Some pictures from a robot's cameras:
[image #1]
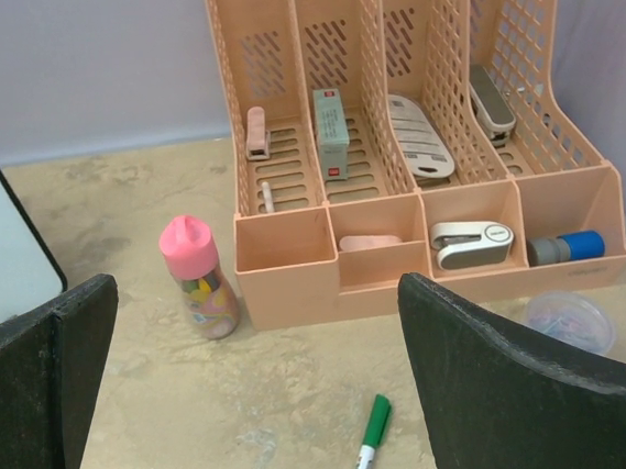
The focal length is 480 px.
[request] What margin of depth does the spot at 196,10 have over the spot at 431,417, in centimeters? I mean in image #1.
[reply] Something like 42.5 centimetres.
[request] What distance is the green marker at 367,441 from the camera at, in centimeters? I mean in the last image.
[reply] I'd estimate 36.2 centimetres.
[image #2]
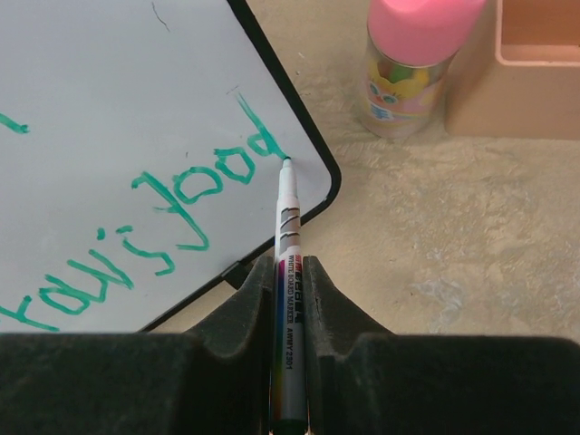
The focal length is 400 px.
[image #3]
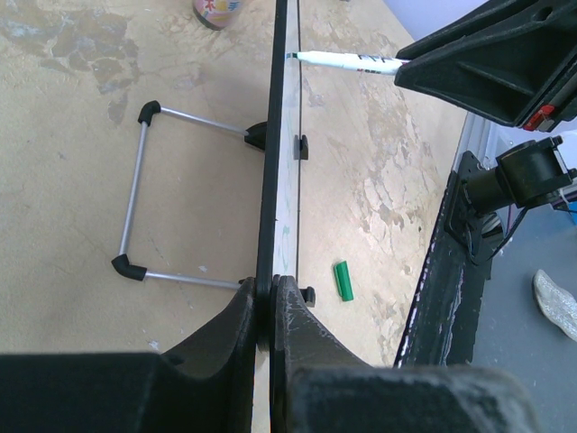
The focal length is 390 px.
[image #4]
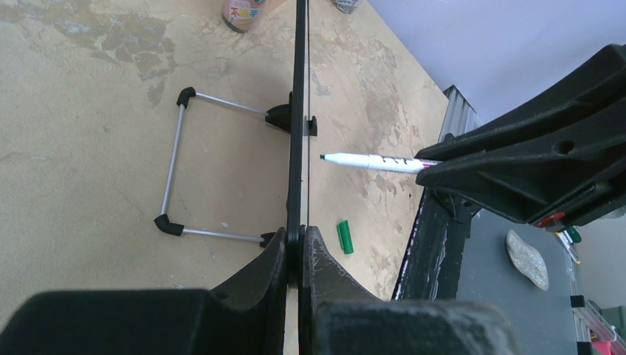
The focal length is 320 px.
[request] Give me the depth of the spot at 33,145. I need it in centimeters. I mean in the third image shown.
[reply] 27.9 centimetres, roughly.
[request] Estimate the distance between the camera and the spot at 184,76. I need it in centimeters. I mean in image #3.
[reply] About 37.9 centimetres from the camera.
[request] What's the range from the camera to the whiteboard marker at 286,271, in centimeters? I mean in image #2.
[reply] Looks like 12.6 centimetres.
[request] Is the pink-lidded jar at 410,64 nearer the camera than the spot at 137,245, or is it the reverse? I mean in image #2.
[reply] The closer one is the pink-lidded jar at 410,64.
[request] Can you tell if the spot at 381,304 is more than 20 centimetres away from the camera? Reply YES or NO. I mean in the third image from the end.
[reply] YES.
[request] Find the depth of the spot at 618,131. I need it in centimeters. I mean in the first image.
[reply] It's 54.3 centimetres away.
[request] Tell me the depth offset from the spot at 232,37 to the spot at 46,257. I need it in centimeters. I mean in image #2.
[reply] 2.9 centimetres more distance.
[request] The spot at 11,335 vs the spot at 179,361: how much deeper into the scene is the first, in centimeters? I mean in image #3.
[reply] The gap is 16.4 centimetres.
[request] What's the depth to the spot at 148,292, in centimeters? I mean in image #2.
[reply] Roughly 21.4 centimetres from the viewpoint.
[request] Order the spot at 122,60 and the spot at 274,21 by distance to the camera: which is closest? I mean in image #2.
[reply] That would be the spot at 122,60.
